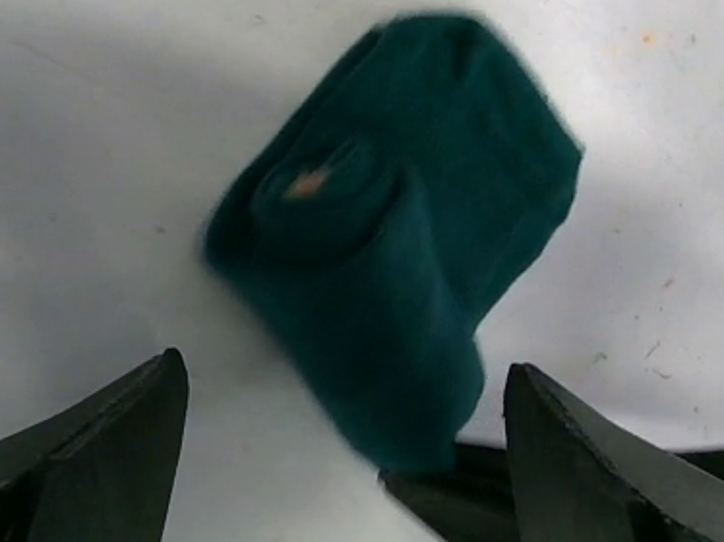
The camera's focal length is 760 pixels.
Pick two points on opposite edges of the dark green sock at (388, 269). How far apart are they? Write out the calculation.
True span ≈ 9.6 cm
Endpoints: (301, 371), (541, 93)
Apparent span = sqrt((541 - 301)^2 + (371 - 93)^2) = 367 px
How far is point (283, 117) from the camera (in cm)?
16.9
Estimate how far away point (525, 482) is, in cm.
12.9
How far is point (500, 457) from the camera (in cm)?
18.3
